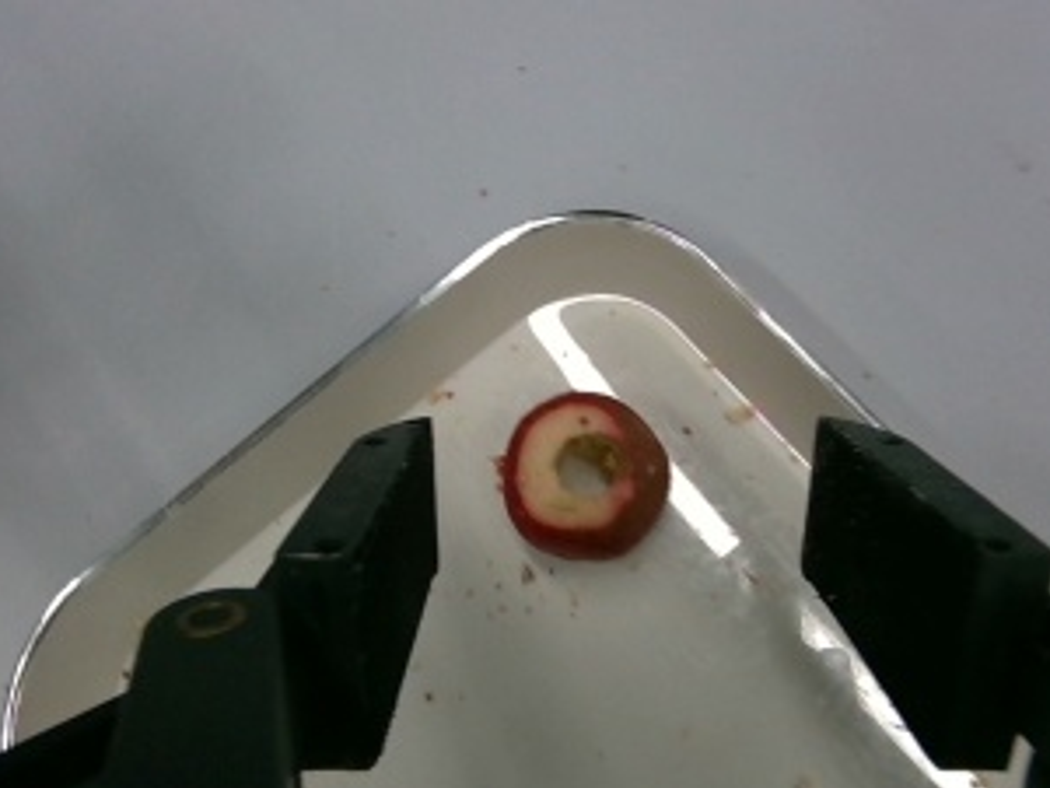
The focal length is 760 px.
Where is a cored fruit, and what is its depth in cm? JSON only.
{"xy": [586, 467], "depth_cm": 12.6}
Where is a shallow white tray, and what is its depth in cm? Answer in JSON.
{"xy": [642, 702], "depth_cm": 13.2}
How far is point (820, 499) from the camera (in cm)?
9.7
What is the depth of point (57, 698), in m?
0.13
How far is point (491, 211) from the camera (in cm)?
16.4
